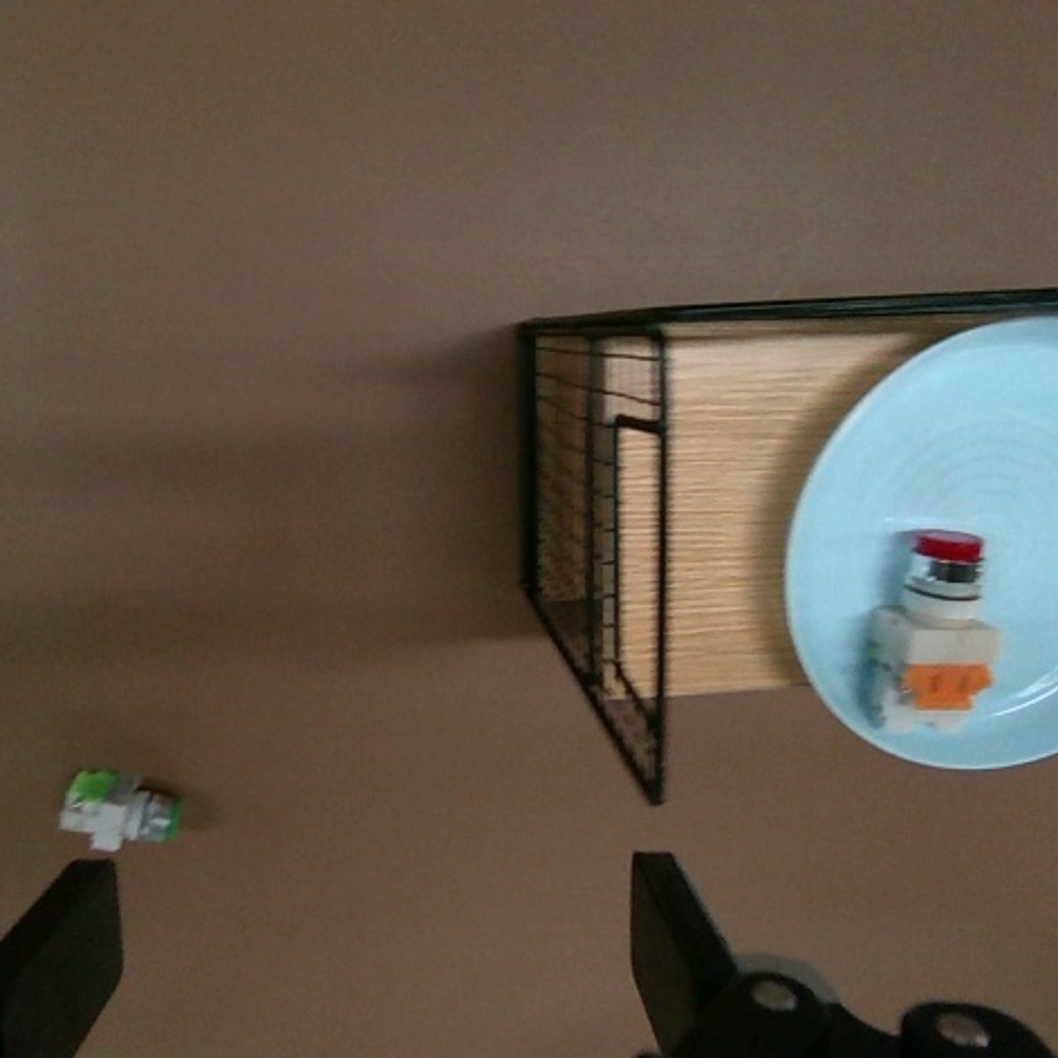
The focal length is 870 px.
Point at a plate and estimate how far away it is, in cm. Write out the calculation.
Location: (1003, 435)
Edges: (964, 332), (964, 767)
Apparent size = 767 - 332 = 435 px
Real size ≈ 17.7 cm
Distance from the camera = focal length * real size / apparent size = 870 * 17.7 / 435 = 35.4 cm
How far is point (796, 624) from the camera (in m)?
0.339
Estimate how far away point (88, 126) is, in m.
0.445
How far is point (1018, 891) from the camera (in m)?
0.595
